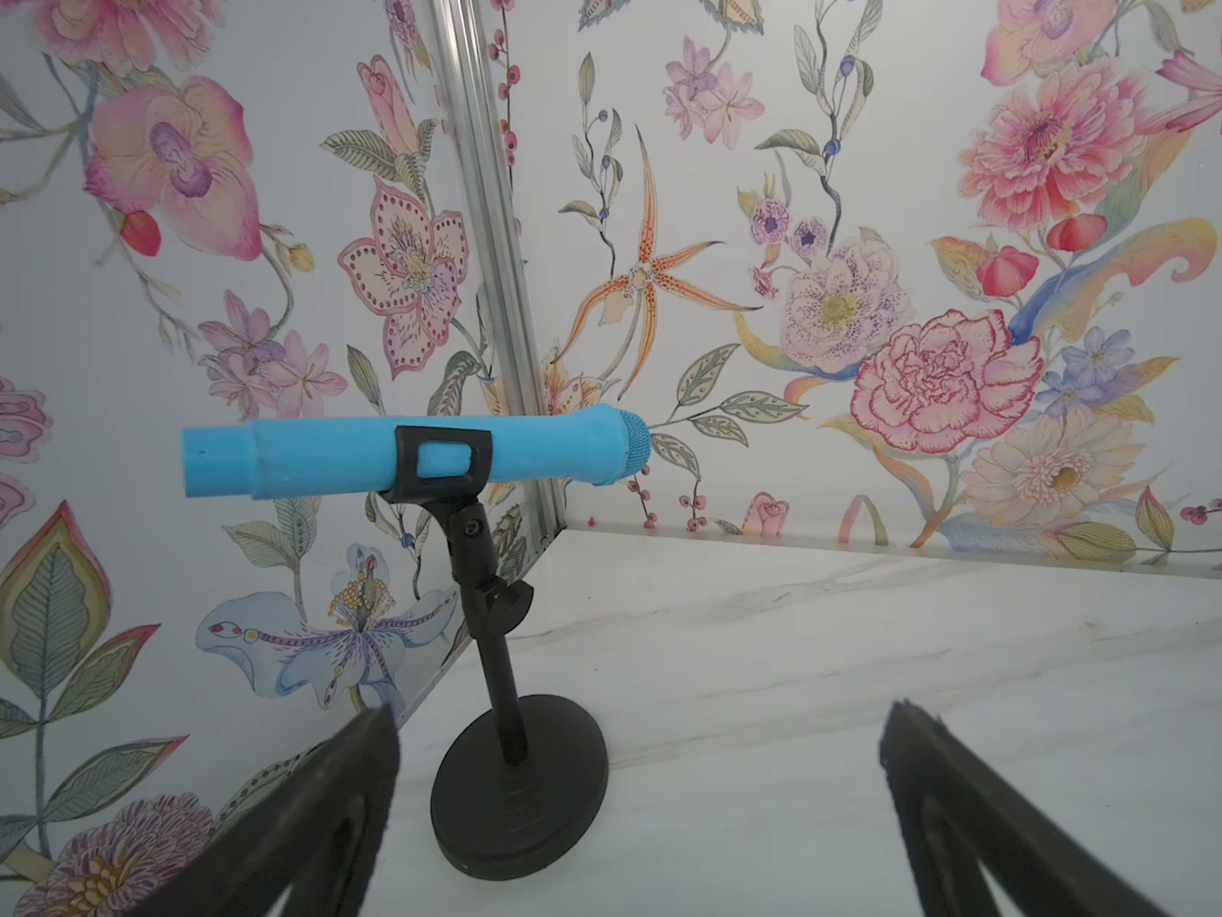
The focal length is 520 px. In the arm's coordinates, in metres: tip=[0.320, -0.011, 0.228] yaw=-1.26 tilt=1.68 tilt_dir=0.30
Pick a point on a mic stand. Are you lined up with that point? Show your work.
Mic stand: pixel (506, 715)
Spot straight below the gripper: below the image
Offset right in the image ~ -0.096 m
Offset up in the image ~ 0.172 m
Image right, in the arm's axes = (cos(yaw), sin(yaw)) = (cos(-1.26), sin(-1.26)) = (0.306, -0.952)
Image up, in the arm's axes = (-sin(yaw), cos(yaw)) = (0.952, 0.306)
Move = offset right * image right + offset up * image up = -0.096 * (0.306, -0.952) + 0.172 * (0.952, 0.306) = (0.134, 0.144) m
Target = tip + move = (0.320, -0.011) + (0.134, 0.144) = (0.454, 0.133) m
Length of the move = sqrt(0.134**2 + 0.144**2) = 0.197 m
Lined up (within 0.02 m)? 0.197 >= 0.02, so no
